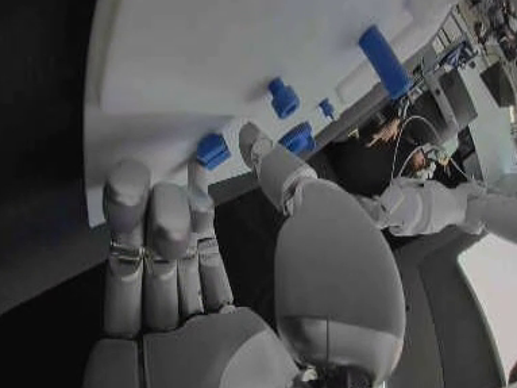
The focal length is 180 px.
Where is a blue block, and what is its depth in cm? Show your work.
Location: (212, 150)
Endpoints: (197, 160), (224, 142)
Apparent size = sqrt((224 - 197)^2 + (160 - 142)^2) = 32 px
Real size: about 2.1 cm
Distance from the camera = focal length * real size / apparent size = 180 * 2.1 / 32 = 11.8 cm
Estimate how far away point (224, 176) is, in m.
0.24
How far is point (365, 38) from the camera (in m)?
0.08
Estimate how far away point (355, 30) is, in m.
0.07
